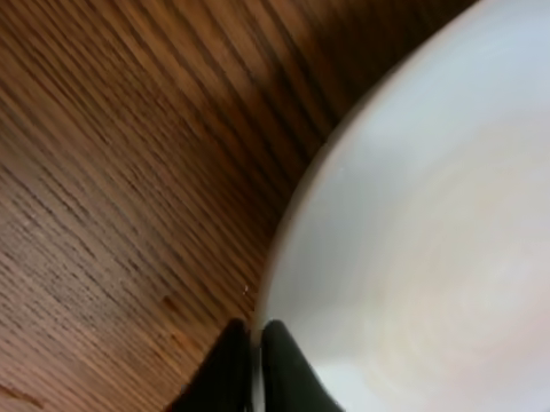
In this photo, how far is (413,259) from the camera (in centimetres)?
13.4

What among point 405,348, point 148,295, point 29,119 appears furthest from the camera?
point 405,348

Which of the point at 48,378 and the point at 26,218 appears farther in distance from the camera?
the point at 48,378

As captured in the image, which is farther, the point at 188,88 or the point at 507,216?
the point at 507,216

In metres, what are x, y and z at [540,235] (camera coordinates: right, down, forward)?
(0.100, 0.011, 0.145)

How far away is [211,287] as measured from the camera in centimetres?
12.6

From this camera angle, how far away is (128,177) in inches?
4.27

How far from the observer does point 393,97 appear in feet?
0.35

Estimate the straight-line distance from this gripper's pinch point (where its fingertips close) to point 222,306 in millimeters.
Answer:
37

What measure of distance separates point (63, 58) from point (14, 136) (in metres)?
0.03

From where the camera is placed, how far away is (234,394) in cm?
6.2

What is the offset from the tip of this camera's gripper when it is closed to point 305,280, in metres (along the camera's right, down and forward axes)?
(0.016, -0.010, 0.023)

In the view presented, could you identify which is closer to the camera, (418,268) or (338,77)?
(338,77)

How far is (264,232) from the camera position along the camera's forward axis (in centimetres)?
12.2

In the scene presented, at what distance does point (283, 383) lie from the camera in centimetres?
6.2

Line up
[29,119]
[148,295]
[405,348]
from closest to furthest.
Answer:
[29,119] → [148,295] → [405,348]

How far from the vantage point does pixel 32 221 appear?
4.27 inches

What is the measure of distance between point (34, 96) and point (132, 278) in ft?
0.20

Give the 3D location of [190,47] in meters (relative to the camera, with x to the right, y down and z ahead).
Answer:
(-0.023, -0.043, 0.099)

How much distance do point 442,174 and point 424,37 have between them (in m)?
0.04

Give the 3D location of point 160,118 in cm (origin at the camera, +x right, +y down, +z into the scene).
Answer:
(-3.2, -2.5, 10.4)

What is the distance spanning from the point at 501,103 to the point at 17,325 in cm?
17.4

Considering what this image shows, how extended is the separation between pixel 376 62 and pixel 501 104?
0.147ft

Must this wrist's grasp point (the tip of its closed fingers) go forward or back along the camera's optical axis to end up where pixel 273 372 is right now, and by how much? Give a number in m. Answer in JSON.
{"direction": "back", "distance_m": 0.028}

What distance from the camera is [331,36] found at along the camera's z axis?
0.341 ft

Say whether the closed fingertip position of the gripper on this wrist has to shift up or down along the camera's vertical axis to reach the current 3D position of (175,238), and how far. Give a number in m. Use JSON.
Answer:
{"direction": "up", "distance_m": 0.024}
